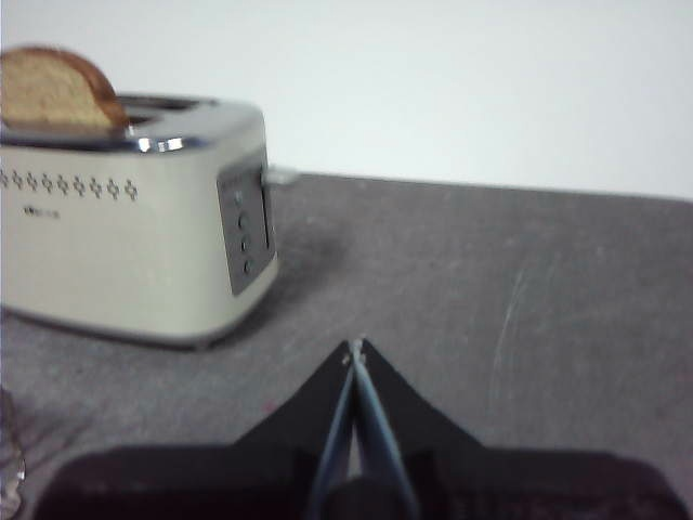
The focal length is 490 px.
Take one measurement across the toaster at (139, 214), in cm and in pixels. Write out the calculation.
Real span ≈ 21.2 cm
Opposite edges: (139, 94), (139, 340)
Span in the image = 340 − 94 = 246 px
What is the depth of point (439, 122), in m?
0.730
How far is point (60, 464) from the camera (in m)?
0.306
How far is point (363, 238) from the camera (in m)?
0.594
